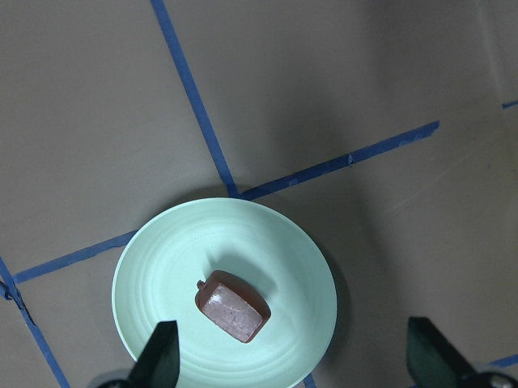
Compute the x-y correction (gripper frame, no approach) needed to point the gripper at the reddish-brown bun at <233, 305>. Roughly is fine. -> left 4 centimetres / down 5 centimetres
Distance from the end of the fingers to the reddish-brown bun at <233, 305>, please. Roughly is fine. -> 15 centimetres
